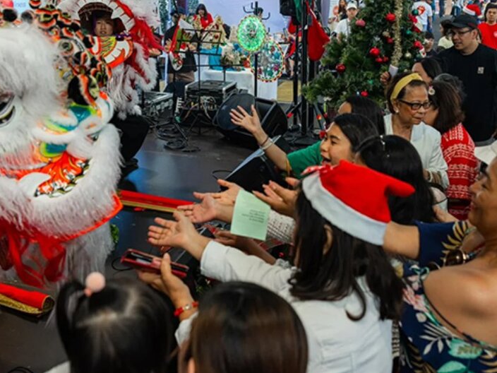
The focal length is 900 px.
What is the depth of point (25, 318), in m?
4.580
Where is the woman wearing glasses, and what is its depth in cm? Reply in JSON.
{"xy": [413, 124], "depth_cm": 467.7}
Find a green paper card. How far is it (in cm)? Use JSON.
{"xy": [250, 216], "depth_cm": 363.2}
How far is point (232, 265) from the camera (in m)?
3.418
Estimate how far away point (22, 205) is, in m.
3.349
